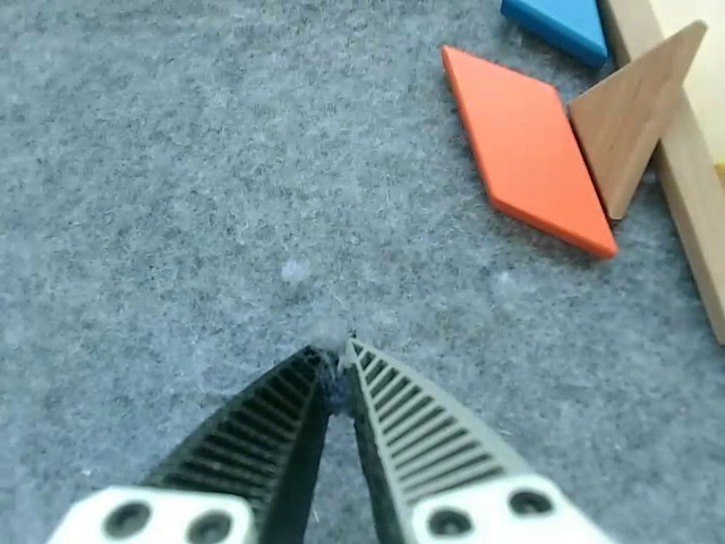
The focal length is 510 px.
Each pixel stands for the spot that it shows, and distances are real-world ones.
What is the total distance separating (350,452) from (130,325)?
0.267 ft

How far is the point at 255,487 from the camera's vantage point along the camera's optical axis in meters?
0.084

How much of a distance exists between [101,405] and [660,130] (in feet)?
0.587

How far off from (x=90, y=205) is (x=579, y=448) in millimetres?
170

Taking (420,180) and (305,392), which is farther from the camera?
(420,180)

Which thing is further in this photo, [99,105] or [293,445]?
[99,105]

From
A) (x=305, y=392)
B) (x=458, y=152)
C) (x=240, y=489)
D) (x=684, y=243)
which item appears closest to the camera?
(x=240, y=489)

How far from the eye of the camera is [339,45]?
168mm

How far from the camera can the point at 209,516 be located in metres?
0.074

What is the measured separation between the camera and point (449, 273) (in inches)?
5.78

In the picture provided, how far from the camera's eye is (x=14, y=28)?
0.199m

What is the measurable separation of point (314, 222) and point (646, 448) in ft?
0.357

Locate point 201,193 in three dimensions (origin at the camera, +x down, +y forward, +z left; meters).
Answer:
(-0.026, 0.168, 0.053)

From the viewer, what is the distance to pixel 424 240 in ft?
0.493

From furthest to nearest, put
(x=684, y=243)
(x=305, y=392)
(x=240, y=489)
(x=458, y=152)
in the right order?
(x=458, y=152), (x=684, y=243), (x=305, y=392), (x=240, y=489)

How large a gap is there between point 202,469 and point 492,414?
8.0 cm

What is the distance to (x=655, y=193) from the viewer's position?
14.0 centimetres

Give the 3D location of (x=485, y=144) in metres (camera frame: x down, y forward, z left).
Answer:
(-0.036, 0.142, -0.034)

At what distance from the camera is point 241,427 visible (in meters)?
0.098

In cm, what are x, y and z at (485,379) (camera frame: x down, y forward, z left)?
(2.9, 14.0, -3.4)

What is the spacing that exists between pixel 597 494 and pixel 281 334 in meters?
0.095

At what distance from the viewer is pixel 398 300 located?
14.8 centimetres
